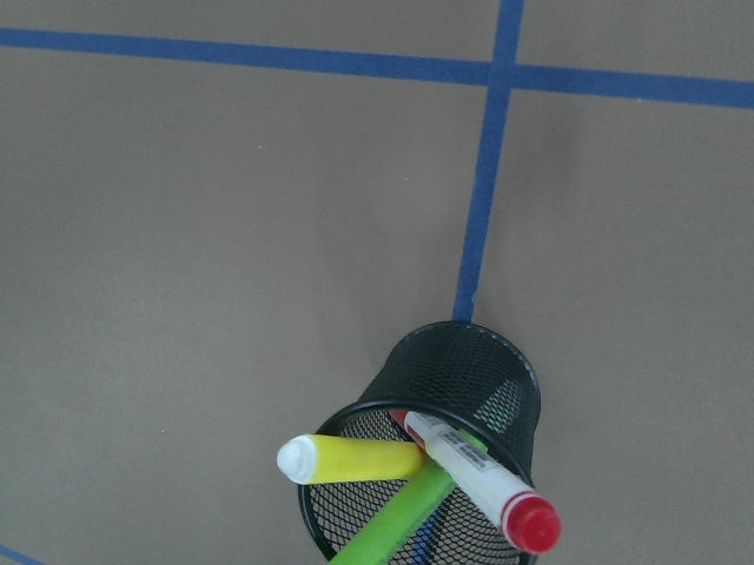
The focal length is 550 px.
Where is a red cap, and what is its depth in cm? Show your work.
Pixel: (533, 529)
Edge pixels: (514, 545), (553, 506)
Span in pixels = √((553 − 514)² + (545 − 506)²) = 55 px
Real span ≈ 1.5 cm
Depth = focal length × real span ÷ span in pixels = 550 × 1.5 ÷ 55 = 15.0 cm
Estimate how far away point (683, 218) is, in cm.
23.1
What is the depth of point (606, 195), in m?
0.239
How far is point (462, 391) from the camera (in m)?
0.210
